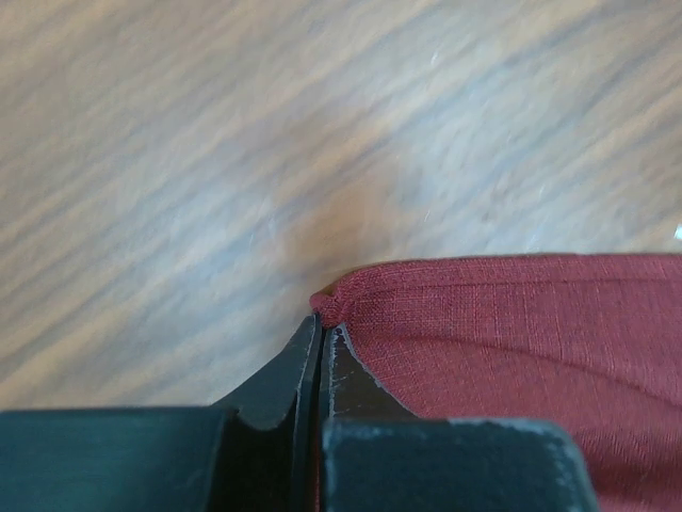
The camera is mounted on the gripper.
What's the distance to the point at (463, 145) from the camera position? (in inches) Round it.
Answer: about 5 inches
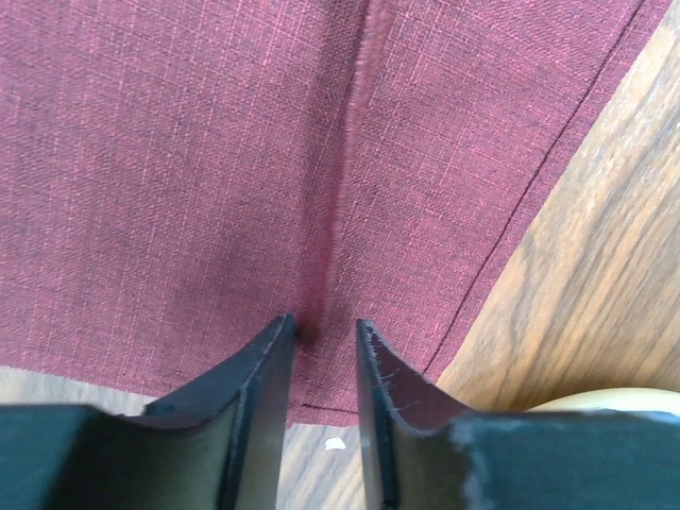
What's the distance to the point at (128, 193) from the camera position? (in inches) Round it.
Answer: about 5 inches
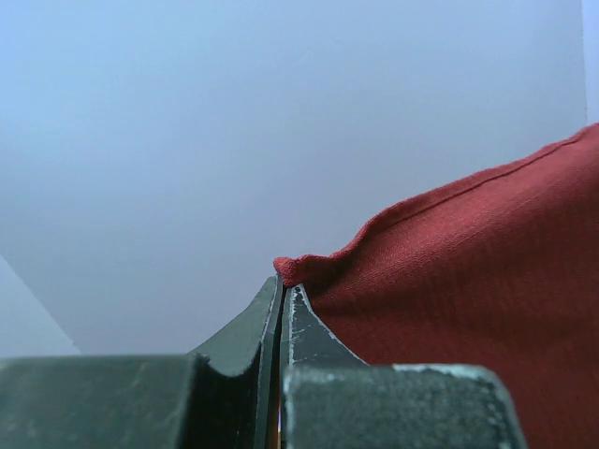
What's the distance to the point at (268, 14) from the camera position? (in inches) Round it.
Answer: about 23 inches
